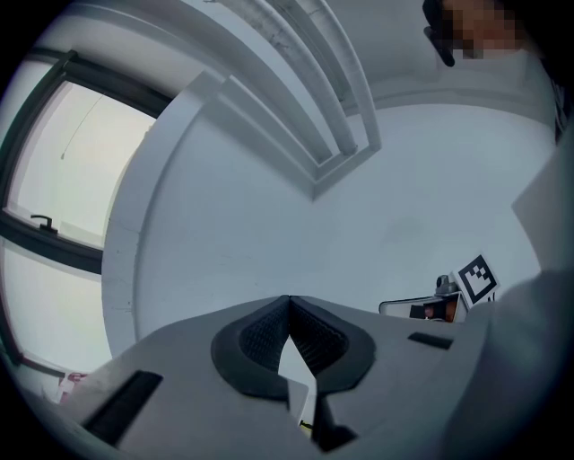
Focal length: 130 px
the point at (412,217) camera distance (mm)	601
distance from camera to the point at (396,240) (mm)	632
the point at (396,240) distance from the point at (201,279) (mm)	971
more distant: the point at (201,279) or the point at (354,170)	point at (354,170)
